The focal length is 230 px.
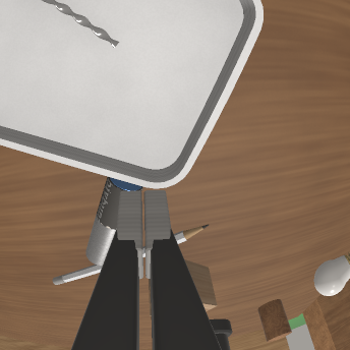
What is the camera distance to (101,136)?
0.325 feet

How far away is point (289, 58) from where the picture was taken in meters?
0.092

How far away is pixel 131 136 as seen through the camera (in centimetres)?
10.1

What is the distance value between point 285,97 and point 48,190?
0.139 m

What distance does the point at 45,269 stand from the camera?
159mm

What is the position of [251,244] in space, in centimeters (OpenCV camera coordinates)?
(6.3, 5.5, 17.0)

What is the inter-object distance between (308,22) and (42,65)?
127mm

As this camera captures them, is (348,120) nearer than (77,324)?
Yes

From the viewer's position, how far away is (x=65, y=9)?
63 millimetres

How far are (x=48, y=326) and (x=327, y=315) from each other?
5.093 ft

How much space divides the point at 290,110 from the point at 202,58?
5.7 centimetres

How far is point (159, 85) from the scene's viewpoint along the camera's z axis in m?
0.090

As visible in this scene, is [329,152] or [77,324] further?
[77,324]

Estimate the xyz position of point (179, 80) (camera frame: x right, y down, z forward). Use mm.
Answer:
(3, -40, 90)

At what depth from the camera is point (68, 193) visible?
0.387 feet

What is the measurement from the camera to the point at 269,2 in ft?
0.249

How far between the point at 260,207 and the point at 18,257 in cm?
19.2

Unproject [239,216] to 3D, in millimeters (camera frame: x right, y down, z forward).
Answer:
(44, 27, 147)

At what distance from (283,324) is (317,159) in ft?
0.765

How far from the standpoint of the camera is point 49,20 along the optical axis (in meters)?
0.065
